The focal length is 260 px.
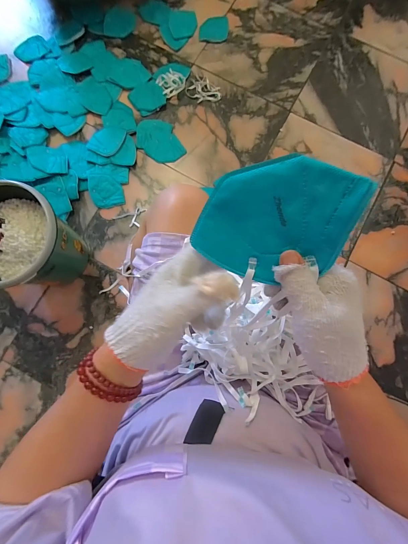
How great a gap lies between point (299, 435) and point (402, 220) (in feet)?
2.787

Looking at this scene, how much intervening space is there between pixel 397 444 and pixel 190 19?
4.407ft

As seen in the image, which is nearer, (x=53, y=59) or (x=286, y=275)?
(x=286, y=275)

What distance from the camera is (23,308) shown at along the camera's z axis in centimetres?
79.4

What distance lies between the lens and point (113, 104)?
91.1 centimetres

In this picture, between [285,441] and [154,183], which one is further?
[154,183]

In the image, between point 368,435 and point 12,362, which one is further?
point 12,362

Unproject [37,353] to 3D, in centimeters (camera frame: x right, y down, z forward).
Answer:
(-50.3, 24.6, 78.0)

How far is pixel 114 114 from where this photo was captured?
0.899 metres

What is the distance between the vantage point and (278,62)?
0.962m

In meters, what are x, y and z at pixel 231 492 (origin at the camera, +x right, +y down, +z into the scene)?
(0.021, 0.171, 0.200)

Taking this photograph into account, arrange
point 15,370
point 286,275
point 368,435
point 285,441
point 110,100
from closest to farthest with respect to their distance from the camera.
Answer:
point 286,275, point 368,435, point 285,441, point 15,370, point 110,100

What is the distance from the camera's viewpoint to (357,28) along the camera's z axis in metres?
0.975

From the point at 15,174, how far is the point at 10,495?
87.7 cm

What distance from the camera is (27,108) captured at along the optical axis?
0.882m

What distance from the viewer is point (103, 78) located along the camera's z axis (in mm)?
916

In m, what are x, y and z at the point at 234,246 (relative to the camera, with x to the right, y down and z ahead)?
(0.028, -0.023, 0.229)

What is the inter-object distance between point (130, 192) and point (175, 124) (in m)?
0.290

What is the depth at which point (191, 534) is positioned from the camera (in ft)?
0.572

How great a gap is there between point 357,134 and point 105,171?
887 mm

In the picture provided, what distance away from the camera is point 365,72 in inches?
37.33

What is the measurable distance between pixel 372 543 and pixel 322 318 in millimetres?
157

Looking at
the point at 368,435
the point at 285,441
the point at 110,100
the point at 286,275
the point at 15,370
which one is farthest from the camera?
the point at 110,100
